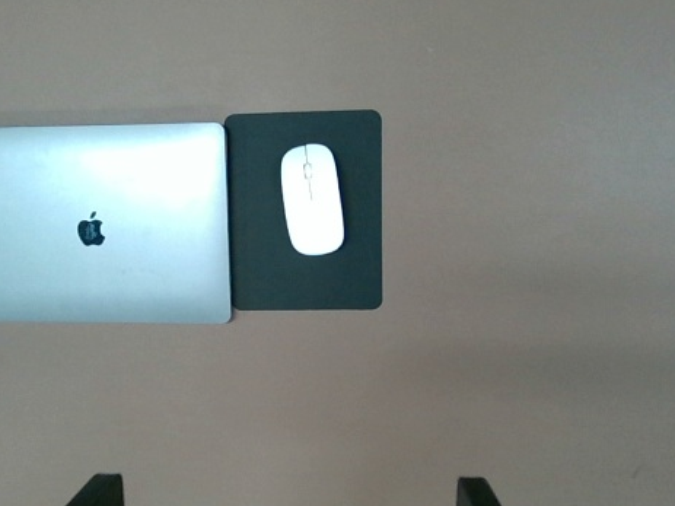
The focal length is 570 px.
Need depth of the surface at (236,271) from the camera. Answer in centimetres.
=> 61.4 cm
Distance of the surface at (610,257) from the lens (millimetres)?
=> 598 mm
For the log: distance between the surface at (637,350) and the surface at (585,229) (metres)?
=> 0.145 m
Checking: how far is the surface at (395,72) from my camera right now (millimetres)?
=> 588 mm
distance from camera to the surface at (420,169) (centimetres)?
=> 59.7 cm
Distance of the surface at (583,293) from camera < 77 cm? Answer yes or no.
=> yes
